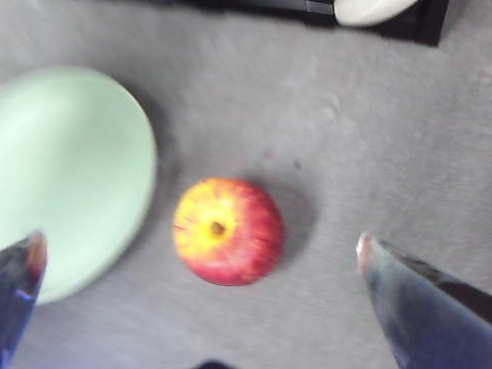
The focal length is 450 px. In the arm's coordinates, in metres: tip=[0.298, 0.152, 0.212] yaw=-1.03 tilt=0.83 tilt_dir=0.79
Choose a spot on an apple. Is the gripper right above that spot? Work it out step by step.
Apple: at (228, 224)
Where the gripper would land: (278, 313)
Offset right in the image ≈ -0.021 m
Offset up in the image ≈ 0.045 m
Image right, in the arm's axes = (cos(yaw), sin(yaw)) = (cos(-1.03), sin(-1.03)) = (0.515, -0.857)
Image up, in the arm's axes = (-sin(yaw), cos(yaw)) = (0.857, 0.515)
Move = offset right * image right + offset up * image up = -0.021 * (0.515, -0.857) + 0.045 * (0.857, 0.515) = (0.028, 0.041) m
Target = tip + move = (0.298, 0.152) + (0.028, 0.041) = (0.326, 0.193) m
Length of the move = sqrt(0.028^2 + 0.041^2) = 0.050 m
Lined up (within 0.02 m)? 0.050 >= 0.02, so no
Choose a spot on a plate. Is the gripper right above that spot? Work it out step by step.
Plate: at (55, 156)
Where the gripper would land: (278, 313)
Offset right in the image ≈ -0.187 m
Offset up in the image ≈ 0.135 m
Image right, in the arm's axes = (cos(yaw), sin(yaw)) = (cos(-1.03), sin(-1.03)) = (0.515, -0.857)
Image up, in the arm's axes = (-sin(yaw), cos(yaw)) = (0.857, 0.515)
Move = offset right * image right + offset up * image up = -0.187 * (0.515, -0.857) + 0.135 * (0.857, 0.515) = (0.019, 0.230) m
Target = tip + move = (0.298, 0.152) + (0.019, 0.230) = (0.317, 0.382) m
Length of the move = sqrt(0.019^2 + 0.230^2) = 0.231 m
Lined up (within 0.02 m)? 0.231 >= 0.02, so no
